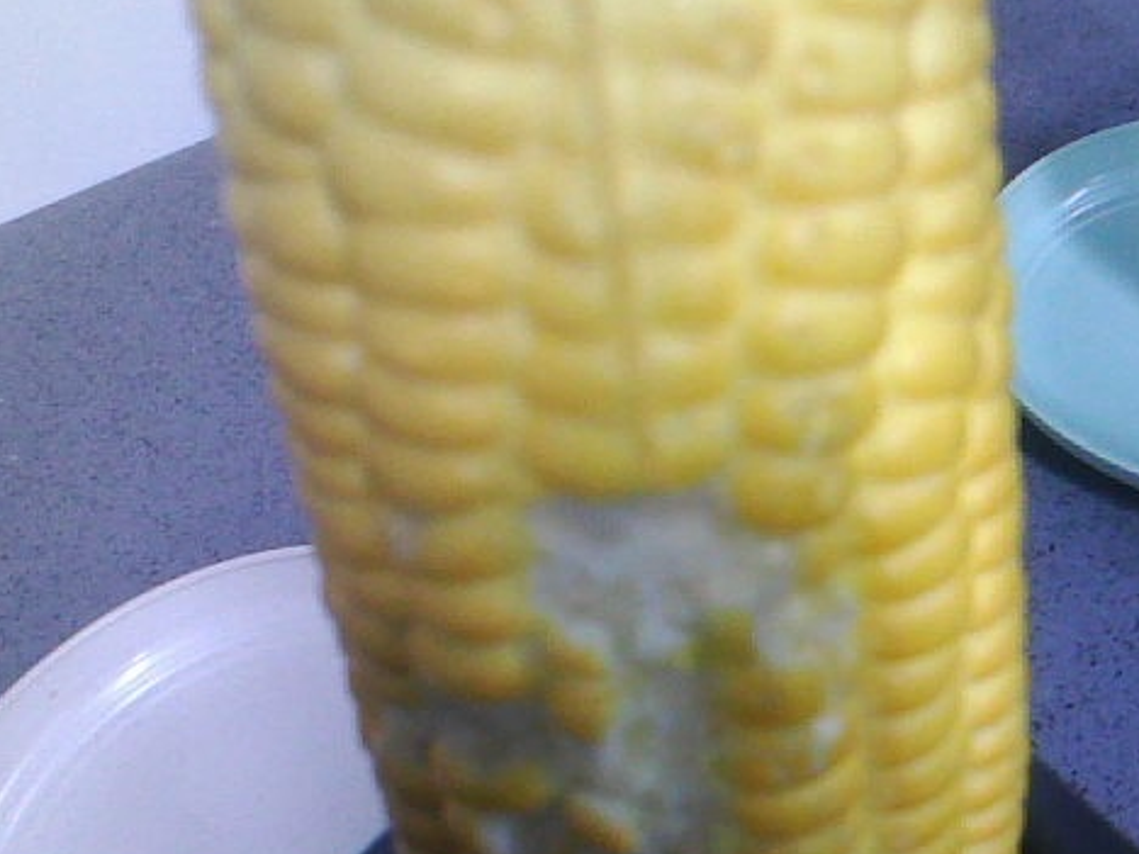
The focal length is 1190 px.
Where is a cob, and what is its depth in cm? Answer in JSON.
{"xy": [626, 276], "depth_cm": 6.5}
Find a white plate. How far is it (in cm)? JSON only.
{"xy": [178, 787], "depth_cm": 35.7}
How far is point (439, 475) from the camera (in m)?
0.070
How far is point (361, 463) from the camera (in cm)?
7.2
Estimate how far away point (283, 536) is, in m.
0.418
